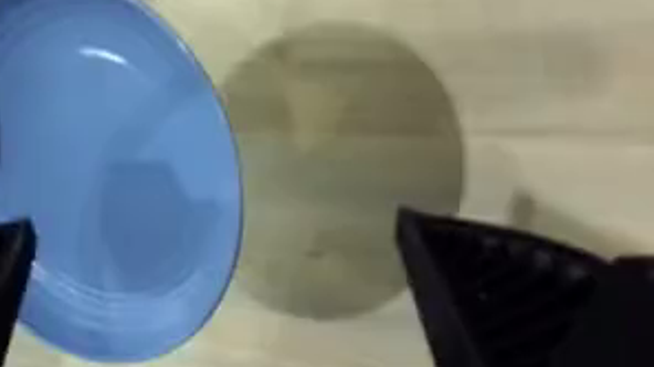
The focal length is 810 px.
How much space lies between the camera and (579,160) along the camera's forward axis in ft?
1.442

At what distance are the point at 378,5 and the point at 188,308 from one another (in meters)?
0.236

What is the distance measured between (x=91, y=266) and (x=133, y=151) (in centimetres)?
6.1

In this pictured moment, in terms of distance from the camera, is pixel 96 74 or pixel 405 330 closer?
pixel 96 74

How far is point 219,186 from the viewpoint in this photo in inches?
12.78

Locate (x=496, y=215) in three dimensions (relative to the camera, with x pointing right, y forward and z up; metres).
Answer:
(0.090, 0.459, -0.017)

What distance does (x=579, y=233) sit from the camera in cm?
44.0

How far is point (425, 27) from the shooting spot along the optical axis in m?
0.475

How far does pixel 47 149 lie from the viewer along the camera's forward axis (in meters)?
0.371

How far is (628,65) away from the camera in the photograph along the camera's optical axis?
42.9 cm

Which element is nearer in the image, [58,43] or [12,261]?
[12,261]

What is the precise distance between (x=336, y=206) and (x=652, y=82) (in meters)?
0.183

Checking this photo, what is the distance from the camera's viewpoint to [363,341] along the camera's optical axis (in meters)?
0.494

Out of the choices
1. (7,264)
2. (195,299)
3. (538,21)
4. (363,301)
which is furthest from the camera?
(363,301)

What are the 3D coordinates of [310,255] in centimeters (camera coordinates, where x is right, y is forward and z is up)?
(-1.2, 50.9, -4.5)

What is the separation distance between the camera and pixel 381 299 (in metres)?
0.489

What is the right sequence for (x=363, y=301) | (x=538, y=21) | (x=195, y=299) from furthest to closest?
(x=363, y=301), (x=538, y=21), (x=195, y=299)

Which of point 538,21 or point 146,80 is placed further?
point 538,21

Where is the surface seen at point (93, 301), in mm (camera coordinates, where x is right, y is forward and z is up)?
(-108, 366, -55)

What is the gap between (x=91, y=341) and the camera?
13.99 inches

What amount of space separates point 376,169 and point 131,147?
0.179 m

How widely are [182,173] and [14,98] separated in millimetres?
97

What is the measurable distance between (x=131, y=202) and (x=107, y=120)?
0.127 ft
